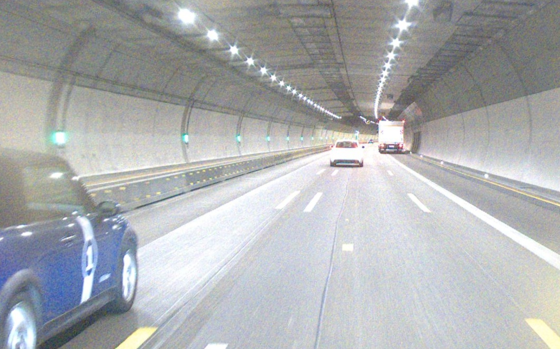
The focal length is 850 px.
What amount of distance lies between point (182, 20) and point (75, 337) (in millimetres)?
21775

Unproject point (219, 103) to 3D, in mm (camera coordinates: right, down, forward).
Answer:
(-3915, -4445, 55769)

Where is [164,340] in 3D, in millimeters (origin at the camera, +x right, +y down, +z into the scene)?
(-861, 1193, 6596)

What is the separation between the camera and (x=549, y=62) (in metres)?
24.7

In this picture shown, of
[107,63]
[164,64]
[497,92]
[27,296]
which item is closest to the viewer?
[27,296]

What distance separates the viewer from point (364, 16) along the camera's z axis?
26.8m

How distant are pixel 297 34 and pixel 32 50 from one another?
1092cm

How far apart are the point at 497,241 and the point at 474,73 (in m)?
26.7

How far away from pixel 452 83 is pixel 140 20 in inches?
979

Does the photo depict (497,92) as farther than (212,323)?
Yes

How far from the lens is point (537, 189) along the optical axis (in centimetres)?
2457

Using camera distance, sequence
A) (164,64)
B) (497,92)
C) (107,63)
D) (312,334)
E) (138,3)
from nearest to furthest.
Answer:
1. (312,334)
2. (138,3)
3. (107,63)
4. (497,92)
5. (164,64)

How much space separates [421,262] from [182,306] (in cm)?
368

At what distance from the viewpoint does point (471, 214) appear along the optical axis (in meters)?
17.4

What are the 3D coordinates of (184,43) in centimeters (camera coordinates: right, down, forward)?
(-361, -480, 3286)

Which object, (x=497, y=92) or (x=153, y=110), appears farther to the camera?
(x=153, y=110)

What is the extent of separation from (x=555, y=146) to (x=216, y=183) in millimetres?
10939

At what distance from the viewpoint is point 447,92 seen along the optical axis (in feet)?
169

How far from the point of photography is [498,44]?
2970 cm

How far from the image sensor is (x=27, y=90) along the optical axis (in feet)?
82.5

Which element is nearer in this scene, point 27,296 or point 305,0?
point 27,296

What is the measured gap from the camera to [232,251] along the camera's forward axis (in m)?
11.7

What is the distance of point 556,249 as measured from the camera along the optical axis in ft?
38.7
